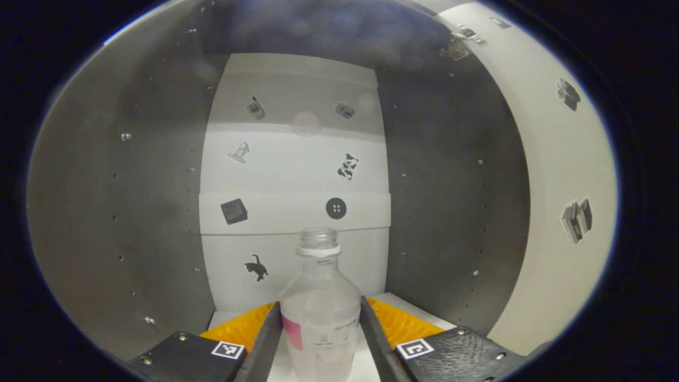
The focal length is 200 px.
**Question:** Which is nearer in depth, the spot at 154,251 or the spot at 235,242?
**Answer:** spot at 154,251

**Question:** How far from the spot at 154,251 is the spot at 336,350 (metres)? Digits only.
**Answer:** 0.190

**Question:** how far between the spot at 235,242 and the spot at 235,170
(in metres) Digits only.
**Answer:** 0.143

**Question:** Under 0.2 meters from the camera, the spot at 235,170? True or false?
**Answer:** False

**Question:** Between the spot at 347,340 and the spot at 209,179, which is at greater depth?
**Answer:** spot at 209,179

